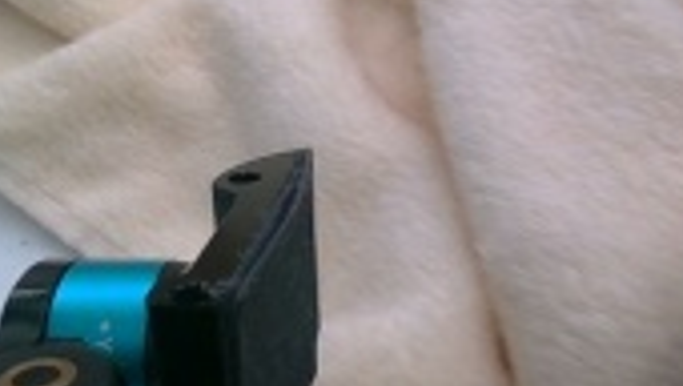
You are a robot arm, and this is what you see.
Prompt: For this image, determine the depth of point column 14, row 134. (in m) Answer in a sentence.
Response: In camera coordinates, point column 14, row 134 has a depth of 0.235m.

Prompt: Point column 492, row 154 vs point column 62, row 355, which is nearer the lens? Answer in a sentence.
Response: Of point column 492, row 154 and point column 62, row 355, the lower depth value goes to point column 62, row 355.

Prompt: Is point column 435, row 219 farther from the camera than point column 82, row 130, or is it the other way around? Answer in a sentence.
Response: Between point column 435, row 219 and point column 82, row 130, the object deeper in the scene is point column 82, row 130.

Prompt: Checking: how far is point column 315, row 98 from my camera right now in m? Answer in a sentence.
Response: Seen from the camera, point column 315, row 98 lies at a depth of 0.207m.

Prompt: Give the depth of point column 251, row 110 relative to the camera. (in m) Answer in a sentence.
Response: The camera sees point column 251, row 110 at a depth of 0.214m.

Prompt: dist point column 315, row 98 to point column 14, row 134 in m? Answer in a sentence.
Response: The distance separating point column 315, row 98 and point column 14, row 134 is roughly 0.083m.

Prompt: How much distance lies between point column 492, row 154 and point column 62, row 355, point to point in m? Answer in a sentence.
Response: Going straight from point column 492, row 154 to point column 62, row 355 covers 0.113m.

